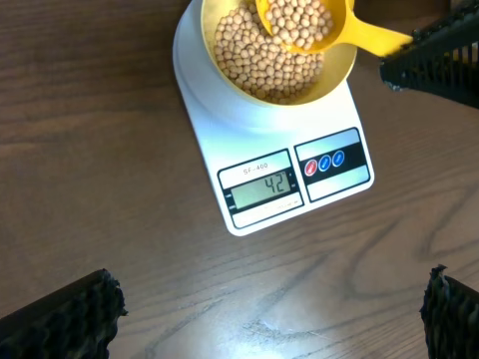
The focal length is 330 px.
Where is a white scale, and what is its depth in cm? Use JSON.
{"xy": [286, 156], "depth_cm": 29.4}
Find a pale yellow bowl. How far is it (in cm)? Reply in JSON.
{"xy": [339, 73], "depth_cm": 25.5}
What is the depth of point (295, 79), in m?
0.273
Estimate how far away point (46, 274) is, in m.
0.262
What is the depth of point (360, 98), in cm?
33.9
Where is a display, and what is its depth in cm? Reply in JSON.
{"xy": [266, 187], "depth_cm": 29.1}
